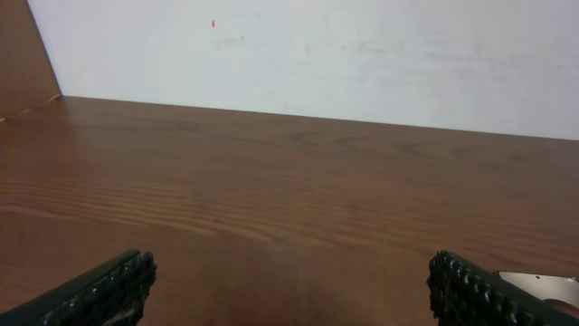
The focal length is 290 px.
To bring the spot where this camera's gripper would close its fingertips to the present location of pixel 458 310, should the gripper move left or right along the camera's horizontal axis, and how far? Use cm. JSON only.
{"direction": "right", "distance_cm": 4.9}

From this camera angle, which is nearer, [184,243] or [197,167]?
[184,243]

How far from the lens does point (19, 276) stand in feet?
0.861

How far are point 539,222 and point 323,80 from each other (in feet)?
1.337

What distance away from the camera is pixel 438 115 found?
596 mm

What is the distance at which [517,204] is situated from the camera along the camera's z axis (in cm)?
40.6

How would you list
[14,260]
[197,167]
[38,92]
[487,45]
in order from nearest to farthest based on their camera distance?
[14,260]
[197,167]
[487,45]
[38,92]

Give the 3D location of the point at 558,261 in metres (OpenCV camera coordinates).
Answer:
(0.294, 0.107, 0.321)

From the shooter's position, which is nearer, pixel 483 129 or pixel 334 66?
pixel 334 66

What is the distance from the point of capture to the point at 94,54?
1.947ft

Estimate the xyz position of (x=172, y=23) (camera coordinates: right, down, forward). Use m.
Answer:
(-0.226, -0.266, 0.550)

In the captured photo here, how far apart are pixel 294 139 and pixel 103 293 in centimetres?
46.5

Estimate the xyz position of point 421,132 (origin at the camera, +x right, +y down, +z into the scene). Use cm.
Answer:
(25.9, -6.3, 58.8)

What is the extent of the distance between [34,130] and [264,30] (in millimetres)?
436

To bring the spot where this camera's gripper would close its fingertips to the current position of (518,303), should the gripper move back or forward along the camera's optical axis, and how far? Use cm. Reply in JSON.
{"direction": "back", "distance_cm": 3.3}

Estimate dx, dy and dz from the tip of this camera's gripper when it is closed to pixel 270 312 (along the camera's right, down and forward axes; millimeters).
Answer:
(-18, 93, 154)

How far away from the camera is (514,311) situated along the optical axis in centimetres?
6.3

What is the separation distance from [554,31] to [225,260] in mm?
649

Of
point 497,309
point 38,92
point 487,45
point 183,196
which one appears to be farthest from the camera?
point 38,92

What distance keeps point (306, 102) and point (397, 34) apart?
20.9cm

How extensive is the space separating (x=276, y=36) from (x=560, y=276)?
1.734 ft

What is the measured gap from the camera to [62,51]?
596 millimetres

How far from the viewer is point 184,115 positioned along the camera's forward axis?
589 millimetres

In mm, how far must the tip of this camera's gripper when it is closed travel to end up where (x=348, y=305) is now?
195

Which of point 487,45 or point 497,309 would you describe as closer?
point 497,309

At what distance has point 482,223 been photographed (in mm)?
367

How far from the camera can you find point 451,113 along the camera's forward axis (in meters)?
0.592
